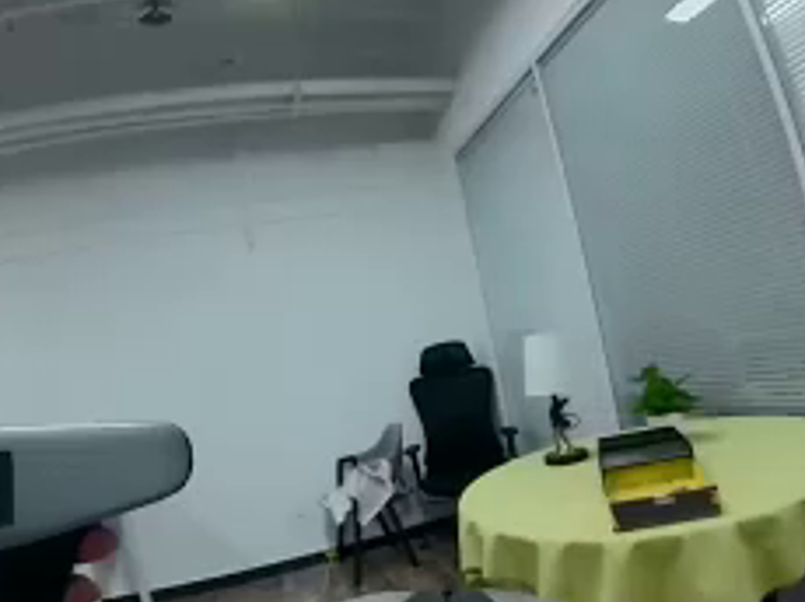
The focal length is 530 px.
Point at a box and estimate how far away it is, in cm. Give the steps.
Pixel: (652, 477)
Edge pixels: (602, 487), (703, 470)
Span in pixels = √((703 − 602)² + (487 − 470)²) = 102 px
Real span ≈ 21.6 cm
Depth = focal length × real span / span in pixels = 530 × 21.6 / 102 = 112.2 cm
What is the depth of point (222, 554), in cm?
273.6
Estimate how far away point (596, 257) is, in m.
2.19
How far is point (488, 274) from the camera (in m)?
3.15
